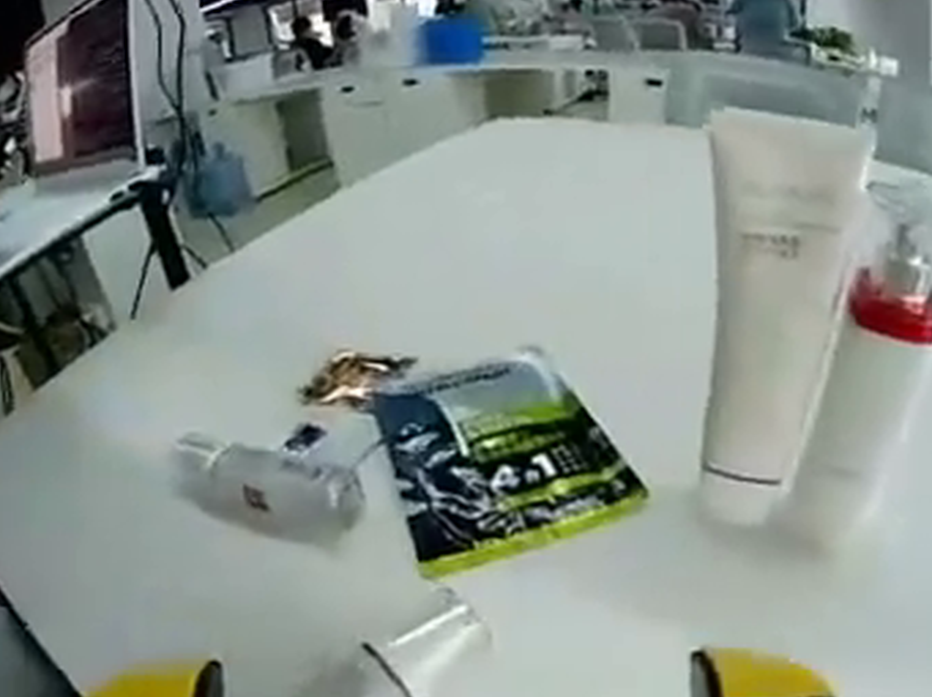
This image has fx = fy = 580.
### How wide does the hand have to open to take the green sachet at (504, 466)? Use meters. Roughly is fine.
Around 0.12 m, I'd say.

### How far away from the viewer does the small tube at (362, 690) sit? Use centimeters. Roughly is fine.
I'd say 19 cm.

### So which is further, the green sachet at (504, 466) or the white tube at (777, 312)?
The green sachet is deeper.

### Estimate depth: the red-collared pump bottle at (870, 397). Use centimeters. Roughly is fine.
Roughly 18 cm from the viewpoint.

